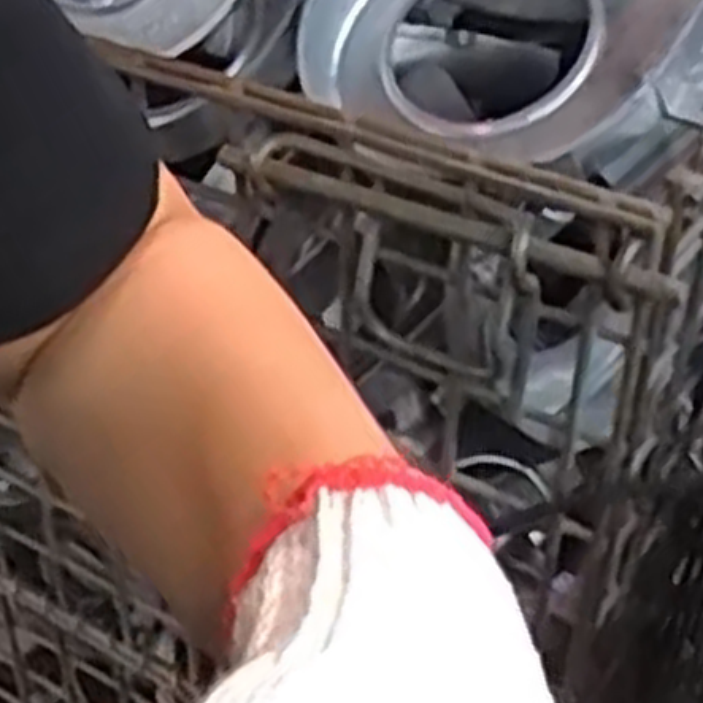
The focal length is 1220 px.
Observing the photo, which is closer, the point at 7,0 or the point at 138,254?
the point at 7,0

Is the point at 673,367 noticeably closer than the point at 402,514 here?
No

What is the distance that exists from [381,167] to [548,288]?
0.246ft

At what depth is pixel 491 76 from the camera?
0.615 metres

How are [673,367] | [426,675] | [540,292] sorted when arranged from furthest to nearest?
[673,367] > [540,292] > [426,675]

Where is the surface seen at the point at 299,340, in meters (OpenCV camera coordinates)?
(-0.013, -0.003, 0.299)

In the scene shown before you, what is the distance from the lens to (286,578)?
7.99 inches

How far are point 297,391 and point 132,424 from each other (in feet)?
0.134

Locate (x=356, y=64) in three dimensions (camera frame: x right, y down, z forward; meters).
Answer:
(0.002, -0.120, 0.508)

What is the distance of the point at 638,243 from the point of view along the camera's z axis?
1.312 feet

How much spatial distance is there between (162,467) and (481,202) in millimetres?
196

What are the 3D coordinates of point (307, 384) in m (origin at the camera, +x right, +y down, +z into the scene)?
(-0.010, 0.007, 0.275)

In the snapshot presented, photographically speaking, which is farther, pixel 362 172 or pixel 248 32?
pixel 248 32

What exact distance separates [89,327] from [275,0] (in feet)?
0.941

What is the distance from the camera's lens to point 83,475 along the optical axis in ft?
0.999

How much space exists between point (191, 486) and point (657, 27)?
0.961 ft

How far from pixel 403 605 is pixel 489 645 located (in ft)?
0.050

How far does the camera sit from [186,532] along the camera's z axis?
0.858ft

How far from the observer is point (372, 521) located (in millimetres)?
208

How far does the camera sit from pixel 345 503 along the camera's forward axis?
0.209m

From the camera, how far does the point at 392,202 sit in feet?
1.468

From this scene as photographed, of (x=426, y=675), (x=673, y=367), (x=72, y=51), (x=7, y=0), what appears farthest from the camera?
(x=673, y=367)

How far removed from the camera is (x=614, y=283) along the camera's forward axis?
1.328 feet
